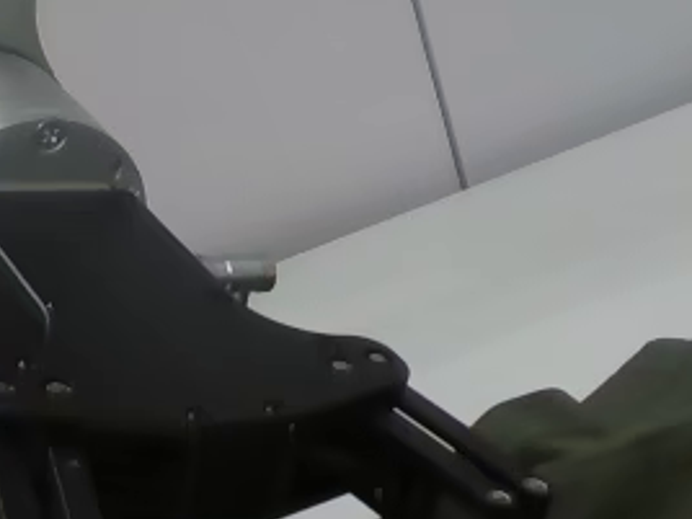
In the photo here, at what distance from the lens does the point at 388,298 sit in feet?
2.488

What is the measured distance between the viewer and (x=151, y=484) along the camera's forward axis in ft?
0.892

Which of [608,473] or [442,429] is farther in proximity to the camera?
[608,473]

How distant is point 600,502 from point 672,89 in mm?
445

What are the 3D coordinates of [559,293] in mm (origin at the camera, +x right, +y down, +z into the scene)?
(94, 15, 705)

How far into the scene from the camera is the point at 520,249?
76.6cm

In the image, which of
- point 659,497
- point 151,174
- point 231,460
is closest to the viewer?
point 231,460

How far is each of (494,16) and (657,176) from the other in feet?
0.454

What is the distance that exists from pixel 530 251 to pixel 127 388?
50.2cm

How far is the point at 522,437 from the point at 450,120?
0.353m

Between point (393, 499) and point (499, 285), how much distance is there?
1.466 feet

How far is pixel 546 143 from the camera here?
0.902 metres

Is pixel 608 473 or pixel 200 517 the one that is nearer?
pixel 200 517

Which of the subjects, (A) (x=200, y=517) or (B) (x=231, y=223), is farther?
(B) (x=231, y=223)

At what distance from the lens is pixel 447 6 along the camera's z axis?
865 mm

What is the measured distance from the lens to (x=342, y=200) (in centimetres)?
88.1

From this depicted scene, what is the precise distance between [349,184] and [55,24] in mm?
187

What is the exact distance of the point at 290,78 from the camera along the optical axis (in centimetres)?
85.3

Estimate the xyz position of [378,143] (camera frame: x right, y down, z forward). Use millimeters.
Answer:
(18, -65, 877)

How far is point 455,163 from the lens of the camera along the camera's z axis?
2.926 feet

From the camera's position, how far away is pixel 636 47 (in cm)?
90.1

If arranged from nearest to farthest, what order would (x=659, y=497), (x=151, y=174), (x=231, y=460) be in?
1. (x=231, y=460)
2. (x=659, y=497)
3. (x=151, y=174)

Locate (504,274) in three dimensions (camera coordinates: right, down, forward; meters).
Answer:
(0.074, 0.007, 0.742)
